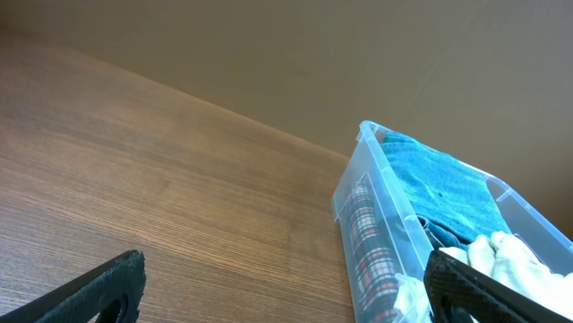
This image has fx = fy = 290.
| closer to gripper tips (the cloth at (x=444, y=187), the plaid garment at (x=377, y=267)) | The plaid garment. |
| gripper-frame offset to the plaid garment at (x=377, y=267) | Right: 9.2 cm, then down: 15.2 cm, then forward: 14.6 cm. |
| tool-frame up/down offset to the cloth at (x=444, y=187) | Down: 13.8 cm. |
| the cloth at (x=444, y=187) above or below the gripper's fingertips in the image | Above. |
